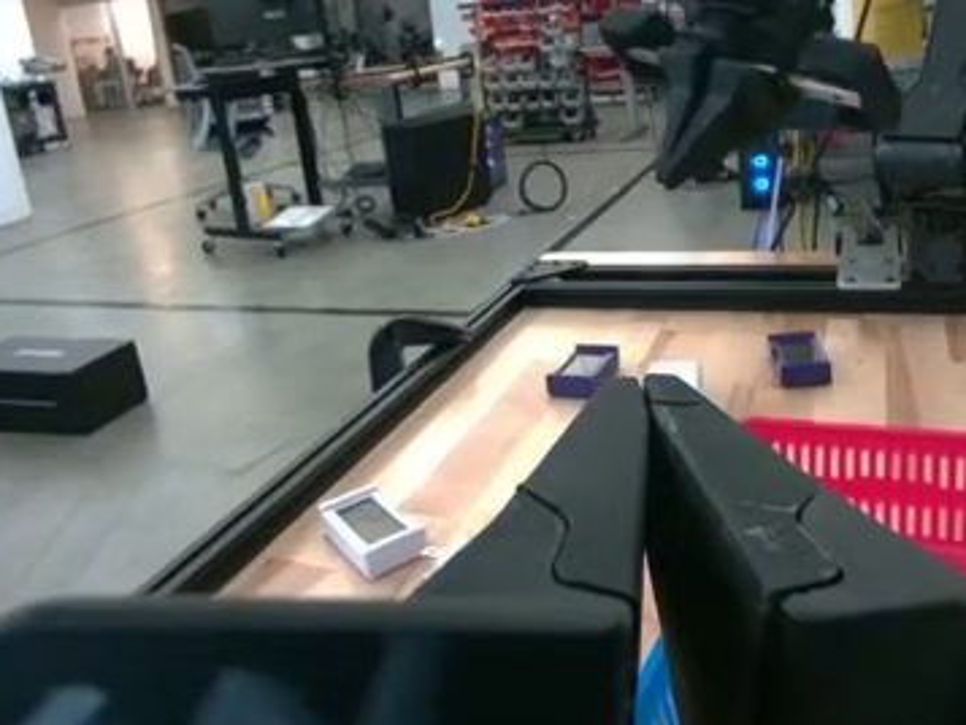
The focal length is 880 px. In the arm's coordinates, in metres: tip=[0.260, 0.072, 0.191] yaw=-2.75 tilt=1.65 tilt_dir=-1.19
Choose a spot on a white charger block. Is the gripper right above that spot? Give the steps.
White charger block: at (377, 536)
Spot straight below the gripper: below the picture
Gap right in the picture ≈ -0.129 m
Gap up in the picture ≈ 0.292 m
Picture right, in the arm's axes = (cos(yaw), sin(yaw)) = (cos(-2.75), sin(-2.75)) = (-0.924, -0.382)
Picture up, in the arm's axes = (-sin(yaw), cos(yaw)) = (0.382, -0.924)
Move = gap right · picture right + gap up · picture up = -0.129 · (-0.924, -0.382) + 0.292 · (0.382, -0.924) = (0.231, -0.221) m
Goal = tip + move = (0.260, 0.072) + (0.231, -0.221) = (0.491, -0.149) m
Length of the move = √(0.231² + (-0.221)²) = 0.320 m
Lined up (within 0.02 m)? 0.320 ≥ 0.02, so no
